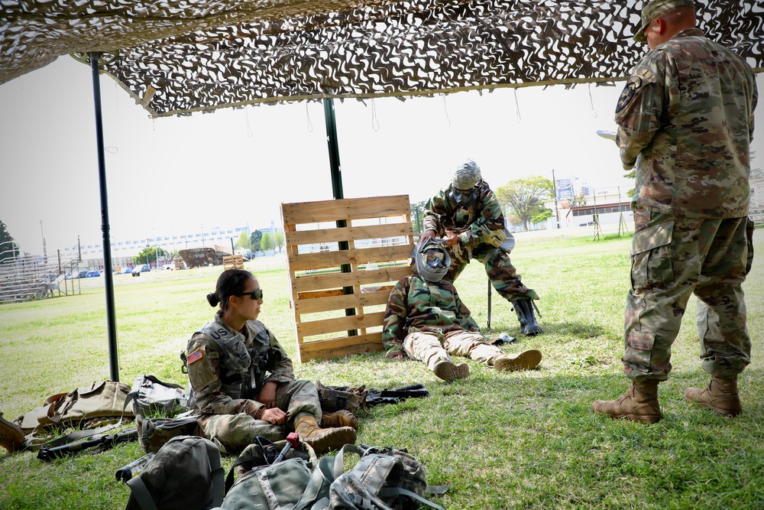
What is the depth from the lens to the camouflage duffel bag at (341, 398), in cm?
326.4
